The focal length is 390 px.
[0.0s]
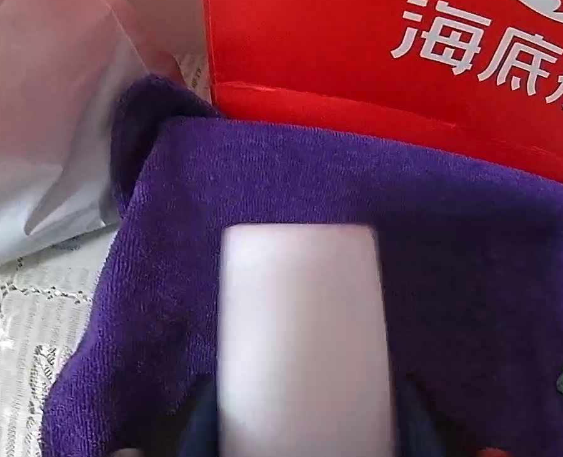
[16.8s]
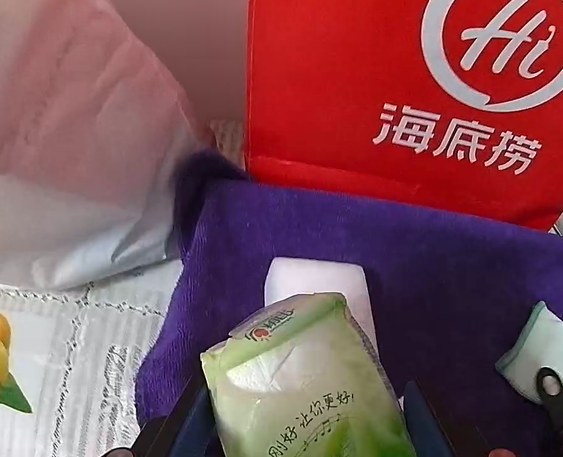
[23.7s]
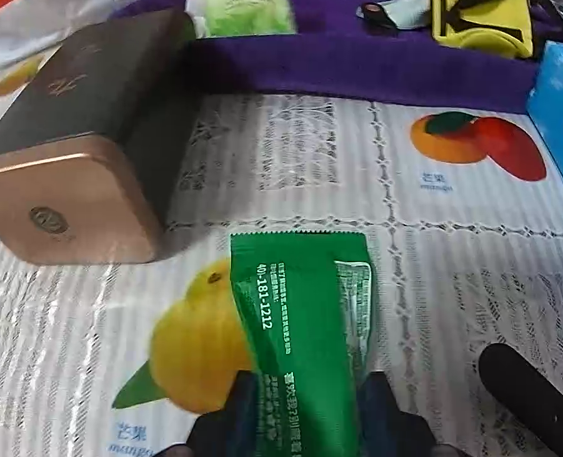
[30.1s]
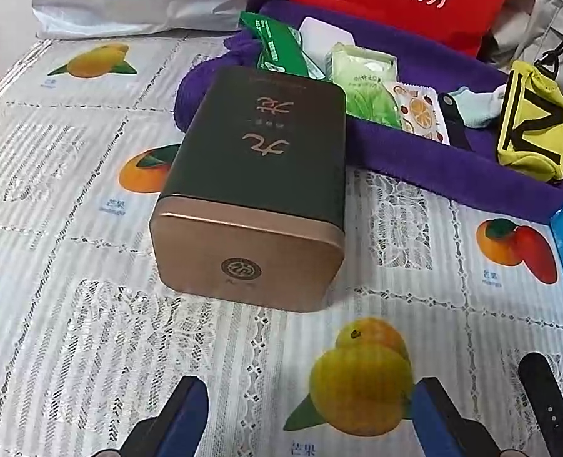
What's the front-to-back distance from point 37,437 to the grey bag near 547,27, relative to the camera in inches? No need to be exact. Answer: 8 inches
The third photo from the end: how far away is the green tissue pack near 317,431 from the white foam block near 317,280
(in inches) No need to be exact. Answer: 4 inches
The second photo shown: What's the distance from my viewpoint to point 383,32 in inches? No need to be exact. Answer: 6 inches
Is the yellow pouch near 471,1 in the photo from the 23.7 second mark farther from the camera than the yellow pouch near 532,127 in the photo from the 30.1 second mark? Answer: No
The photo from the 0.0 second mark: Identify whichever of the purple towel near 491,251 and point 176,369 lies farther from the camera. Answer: The purple towel near 491,251
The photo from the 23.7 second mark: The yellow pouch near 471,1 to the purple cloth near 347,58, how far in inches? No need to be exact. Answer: 5 inches
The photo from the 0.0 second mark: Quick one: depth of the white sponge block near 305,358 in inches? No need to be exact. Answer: 4 inches
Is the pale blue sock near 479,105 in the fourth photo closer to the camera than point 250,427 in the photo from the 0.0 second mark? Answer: No
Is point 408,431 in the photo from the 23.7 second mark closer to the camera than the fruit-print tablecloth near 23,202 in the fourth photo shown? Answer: Yes
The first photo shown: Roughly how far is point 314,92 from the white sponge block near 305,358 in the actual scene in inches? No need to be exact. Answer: 4 inches
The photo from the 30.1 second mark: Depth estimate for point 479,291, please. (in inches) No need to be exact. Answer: 9 inches
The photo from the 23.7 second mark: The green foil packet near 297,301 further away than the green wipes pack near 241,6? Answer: No
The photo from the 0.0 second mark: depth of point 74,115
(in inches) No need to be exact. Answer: 5 inches
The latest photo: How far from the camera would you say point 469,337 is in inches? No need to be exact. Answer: 8 inches
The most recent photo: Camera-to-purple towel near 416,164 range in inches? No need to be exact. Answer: 10 inches
